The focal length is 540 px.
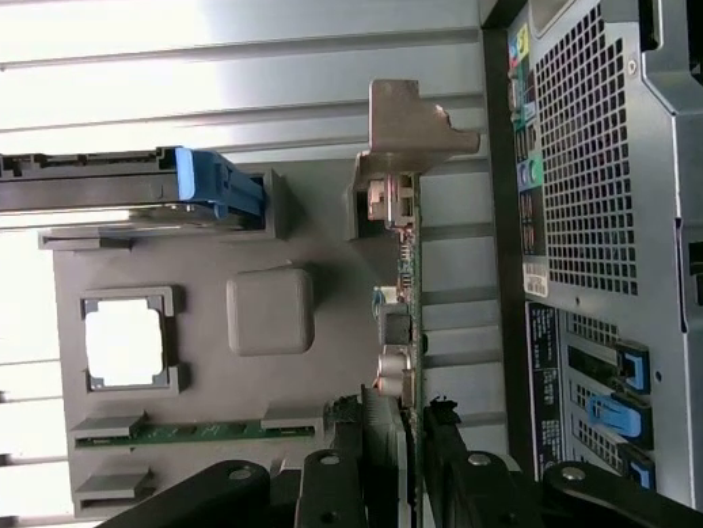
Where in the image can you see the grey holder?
(206, 261)

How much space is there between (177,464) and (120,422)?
4.5 cm

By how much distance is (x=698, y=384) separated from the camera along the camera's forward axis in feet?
0.529

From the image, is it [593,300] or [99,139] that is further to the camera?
[99,139]

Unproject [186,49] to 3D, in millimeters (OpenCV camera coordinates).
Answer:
(-101, -131, 329)

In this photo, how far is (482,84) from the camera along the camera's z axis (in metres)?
0.312

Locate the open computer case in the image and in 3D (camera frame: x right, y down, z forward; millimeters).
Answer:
(585, 152), at (98, -47, 220)

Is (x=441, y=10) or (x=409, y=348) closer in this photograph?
(x=409, y=348)

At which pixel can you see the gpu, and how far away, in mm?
[394,327], 152 mm

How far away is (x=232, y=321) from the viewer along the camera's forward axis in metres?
0.188

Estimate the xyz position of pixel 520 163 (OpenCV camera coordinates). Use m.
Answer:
(0.096, -0.057, 0.301)

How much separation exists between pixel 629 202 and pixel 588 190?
0.113 feet

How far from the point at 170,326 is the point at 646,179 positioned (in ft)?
0.873

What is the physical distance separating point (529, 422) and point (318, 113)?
22.7cm

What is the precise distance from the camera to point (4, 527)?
343mm

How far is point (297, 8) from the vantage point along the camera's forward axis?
0.325 m

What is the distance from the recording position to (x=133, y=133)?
332 mm

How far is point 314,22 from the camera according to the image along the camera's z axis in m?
0.325

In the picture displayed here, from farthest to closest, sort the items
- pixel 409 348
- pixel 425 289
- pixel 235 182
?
pixel 425 289 > pixel 235 182 > pixel 409 348

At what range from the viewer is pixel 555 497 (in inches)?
3.85
